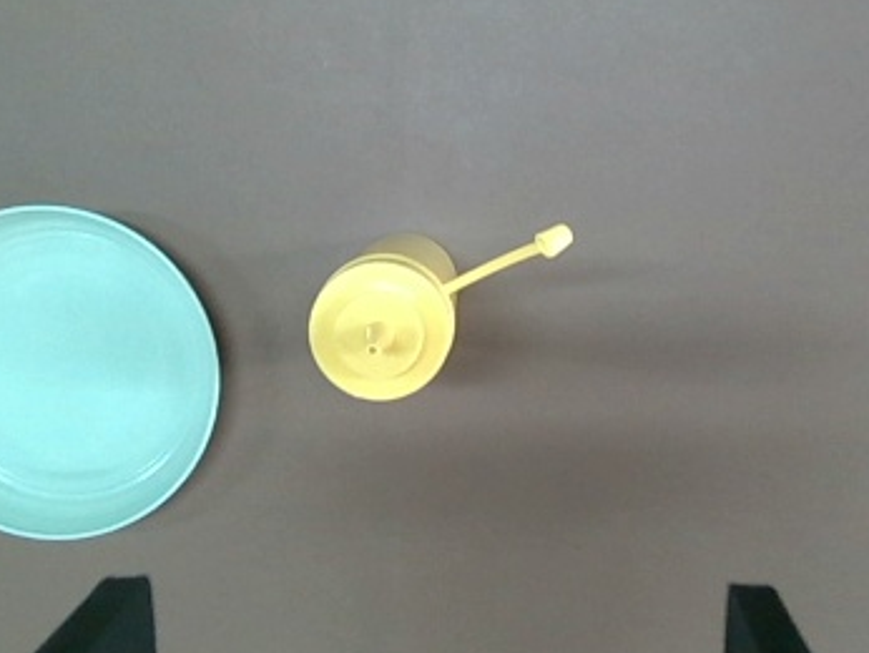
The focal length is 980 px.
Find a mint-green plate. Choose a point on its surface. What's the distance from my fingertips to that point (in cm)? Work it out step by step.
Where the fingertips would meet: at (449, 609), depth ~ 16.4 cm
Mint-green plate: at (46, 357), depth ~ 58.1 cm
Forward = object depth - fingertip depth = 58.1 - 16.4 = 41.7 cm
Right of the fingertips ~ -27.0 cm
Down from the fingertips ~ 0.2 cm
Total distance = sqrt(forward**2 + right**2 + down**2) = sqrt(41.7**2 + (-27.0)**2 + 0.2**2) = 49.7 cm
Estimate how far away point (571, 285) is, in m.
0.585
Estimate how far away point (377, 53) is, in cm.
57.0
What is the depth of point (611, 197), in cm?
57.9
